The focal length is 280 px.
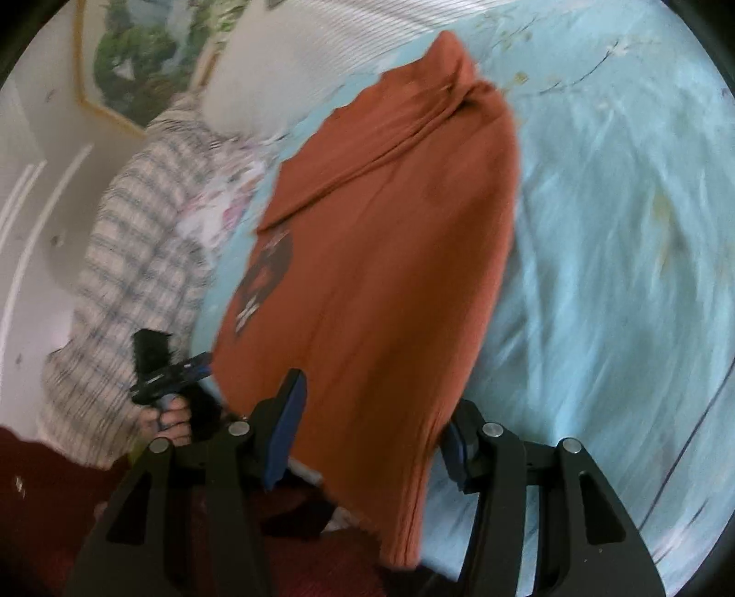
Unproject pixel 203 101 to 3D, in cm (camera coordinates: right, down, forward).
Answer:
(-50.7, -65.3, 63.1)

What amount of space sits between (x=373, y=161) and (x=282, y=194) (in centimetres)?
22.0

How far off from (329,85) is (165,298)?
0.68 metres

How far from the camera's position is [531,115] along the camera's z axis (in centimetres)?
12.5

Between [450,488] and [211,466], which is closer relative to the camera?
[211,466]

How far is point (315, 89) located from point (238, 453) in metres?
0.71

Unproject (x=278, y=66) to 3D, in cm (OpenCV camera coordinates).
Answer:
(-19.5, -55.8, 47.0)

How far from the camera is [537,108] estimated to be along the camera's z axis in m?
0.12

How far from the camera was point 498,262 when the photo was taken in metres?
0.11

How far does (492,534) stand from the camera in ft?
0.13

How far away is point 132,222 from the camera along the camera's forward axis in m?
0.59

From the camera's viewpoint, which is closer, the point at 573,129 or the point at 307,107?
the point at 573,129

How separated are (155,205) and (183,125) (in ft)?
1.04

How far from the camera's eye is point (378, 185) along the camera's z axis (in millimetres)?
252

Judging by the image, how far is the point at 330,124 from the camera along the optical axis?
427mm

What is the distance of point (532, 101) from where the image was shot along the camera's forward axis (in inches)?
5.07

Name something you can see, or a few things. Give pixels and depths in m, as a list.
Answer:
- plaid cloth (133, 239): 0.593 m

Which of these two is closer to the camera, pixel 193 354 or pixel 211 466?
pixel 211 466
